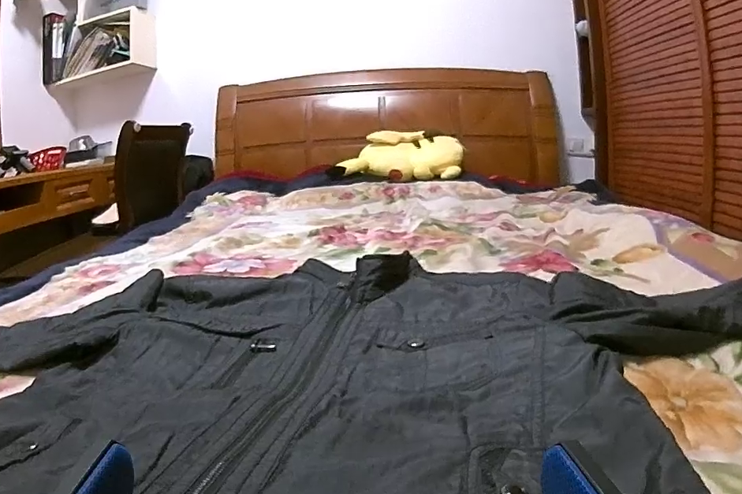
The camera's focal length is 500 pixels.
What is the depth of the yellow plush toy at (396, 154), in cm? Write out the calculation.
Actual size ≈ 37.4 cm
Endpoints: (360, 153), (463, 156)
Size in the image = √((463 − 360)² + (156 − 153)²) = 103 px
Distance = focal length × actual size / size in the image = 500 × 37.4 / 103 = 181.6 cm
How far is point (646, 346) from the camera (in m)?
0.411
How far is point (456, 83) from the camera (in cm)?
181.0
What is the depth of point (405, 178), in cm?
171.0
